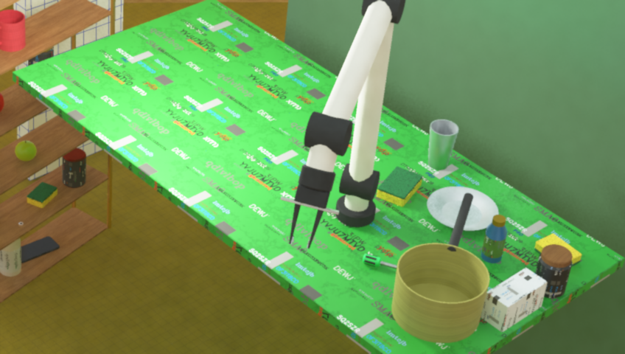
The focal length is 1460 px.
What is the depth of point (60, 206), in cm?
454.5
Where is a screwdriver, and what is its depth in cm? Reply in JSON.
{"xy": [376, 261], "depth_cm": 329.3}
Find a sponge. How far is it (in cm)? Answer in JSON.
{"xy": [399, 186], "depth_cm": 351.6}
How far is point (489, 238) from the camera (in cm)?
332.3
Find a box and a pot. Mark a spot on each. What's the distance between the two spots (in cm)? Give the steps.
Box: pixel (514, 299), depth ≈ 314.6 cm
Pot: pixel (441, 283), depth ≈ 327.1 cm
Gap across the image ≈ 14.8 cm
Depth gap = 327.1 - 314.6 = 12.5 cm
Distance = √(gap across the image² + depth gap²) = √(14.8² + 12.5²) = 19.4 cm
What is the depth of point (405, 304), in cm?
310.6
